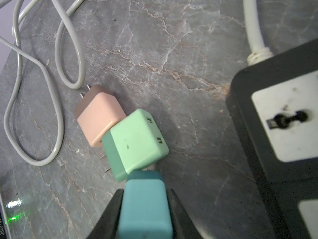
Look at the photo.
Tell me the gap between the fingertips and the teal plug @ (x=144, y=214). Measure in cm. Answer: I estimate 2.8 centimetres.
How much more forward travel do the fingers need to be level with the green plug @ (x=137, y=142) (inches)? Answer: About 1.0 inches along the axis.
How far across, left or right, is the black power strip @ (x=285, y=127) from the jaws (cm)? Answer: Roughly 6.9 centimetres to the right.
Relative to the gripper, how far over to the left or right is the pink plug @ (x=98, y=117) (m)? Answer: From here, 0.040 metres to the left.
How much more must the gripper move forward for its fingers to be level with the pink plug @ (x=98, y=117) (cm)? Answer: 5.4 centimetres forward.
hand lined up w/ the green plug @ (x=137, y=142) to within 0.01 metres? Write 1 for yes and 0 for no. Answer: 0
